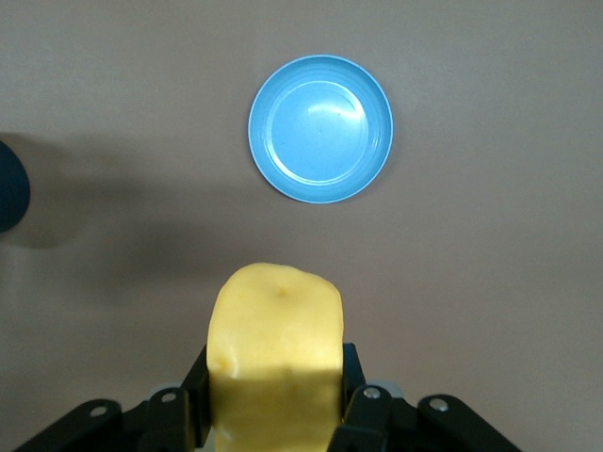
(1) Could you estimate how far the light-blue plate at pixel (321, 130) is from the camera in millimeters?
Solution: 509 millimeters
